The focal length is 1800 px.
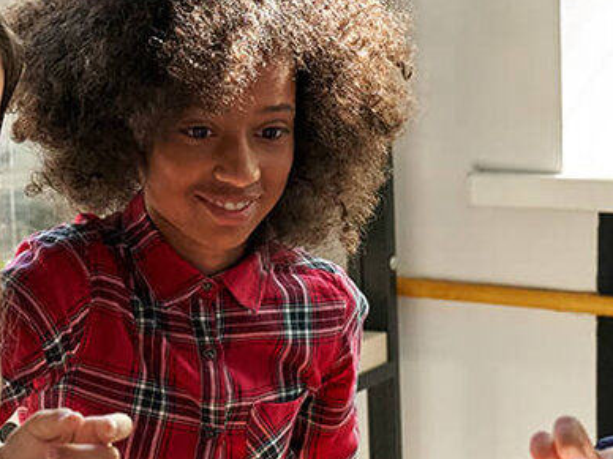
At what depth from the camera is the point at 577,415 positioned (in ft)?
7.83

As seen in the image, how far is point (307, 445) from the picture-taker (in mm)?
1872

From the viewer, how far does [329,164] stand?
1.88m

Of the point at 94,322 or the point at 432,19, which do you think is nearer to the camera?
the point at 94,322

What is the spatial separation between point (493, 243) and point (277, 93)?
0.74m

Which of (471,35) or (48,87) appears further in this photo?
(471,35)

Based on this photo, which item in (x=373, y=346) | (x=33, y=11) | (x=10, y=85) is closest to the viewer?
(x=10, y=85)

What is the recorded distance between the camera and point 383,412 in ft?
8.12

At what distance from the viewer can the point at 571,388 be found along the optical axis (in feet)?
7.89

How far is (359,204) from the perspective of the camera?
1.97 meters

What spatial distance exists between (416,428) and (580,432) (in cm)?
133

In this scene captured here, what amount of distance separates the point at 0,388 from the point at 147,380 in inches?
7.7

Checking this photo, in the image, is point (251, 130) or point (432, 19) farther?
point (432, 19)

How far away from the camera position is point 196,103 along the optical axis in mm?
1734

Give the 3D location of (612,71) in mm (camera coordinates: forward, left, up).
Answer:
(2431, -412, 212)

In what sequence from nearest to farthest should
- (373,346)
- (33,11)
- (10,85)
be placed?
(10,85) → (33,11) → (373,346)

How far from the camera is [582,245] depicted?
7.71 feet

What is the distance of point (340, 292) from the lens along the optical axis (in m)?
1.89

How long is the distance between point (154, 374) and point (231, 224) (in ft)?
0.55

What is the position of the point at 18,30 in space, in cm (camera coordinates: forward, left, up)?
(192, 30, 21)

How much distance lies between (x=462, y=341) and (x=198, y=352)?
0.77 metres

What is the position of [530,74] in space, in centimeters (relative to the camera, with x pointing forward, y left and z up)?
(237, -29, 20)

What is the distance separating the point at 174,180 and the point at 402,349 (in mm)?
861
